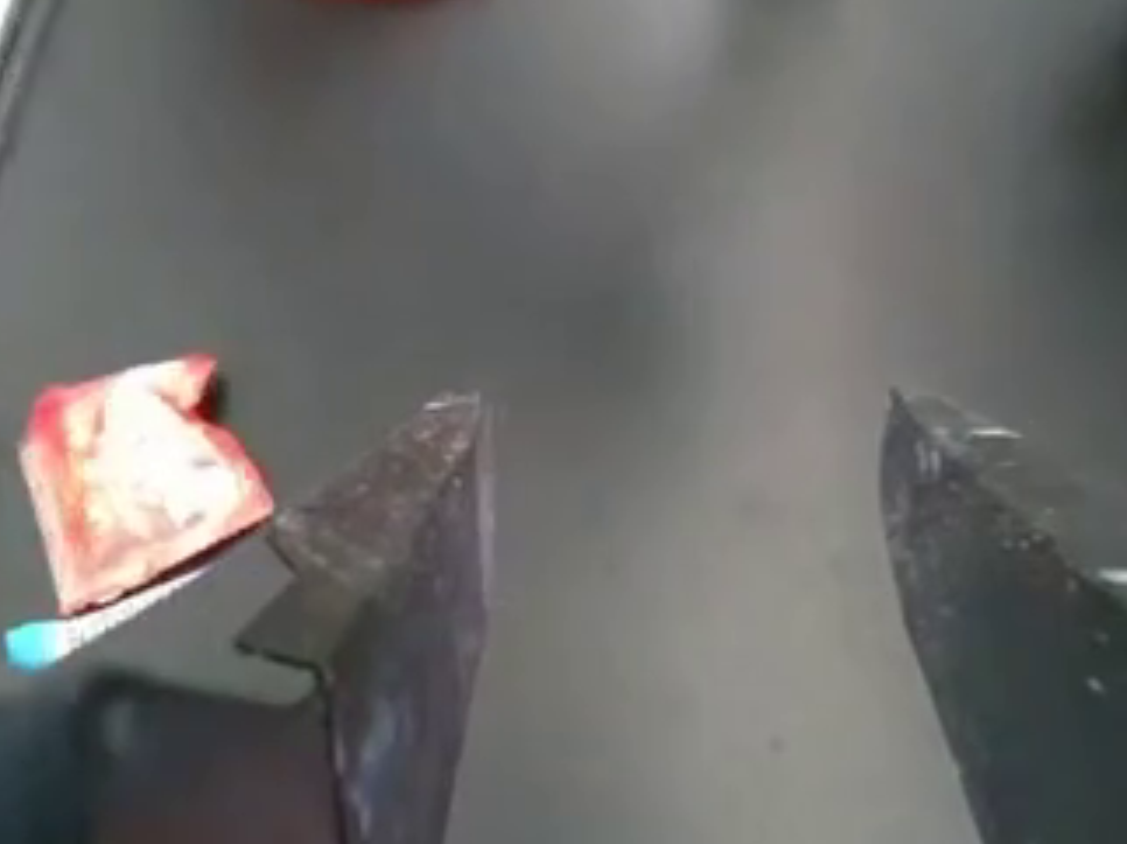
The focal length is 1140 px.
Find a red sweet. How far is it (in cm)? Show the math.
Location: (145, 481)
Endpoints: (38, 507), (247, 451)
Size in pixels = sqrt((247 - 38)**2 + (507 - 451)**2) = 216 px
Actual size ~ 7.3 cm
Distance from the camera = focal length * actual size / size in pixels = 1140 * 7.3 / 216 = 38.5 cm
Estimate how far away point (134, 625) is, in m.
0.064
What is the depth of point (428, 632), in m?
0.083
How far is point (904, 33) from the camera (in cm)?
50.0
